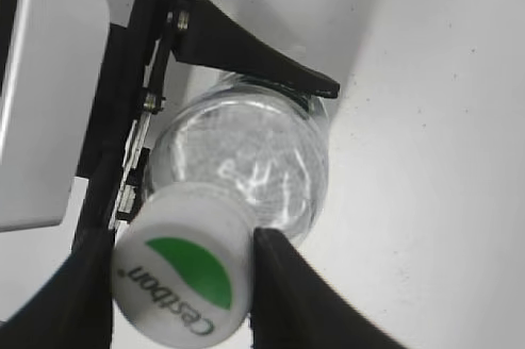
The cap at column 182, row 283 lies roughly 1.6 centimetres from the fingertips.
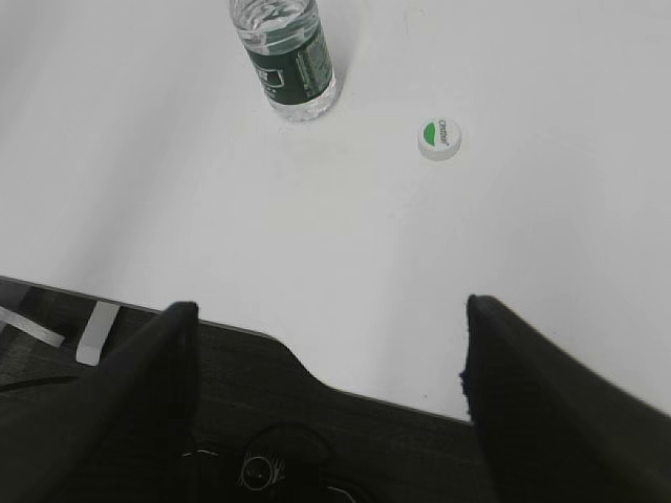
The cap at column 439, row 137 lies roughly 28.6 centimetres from the fingertips.
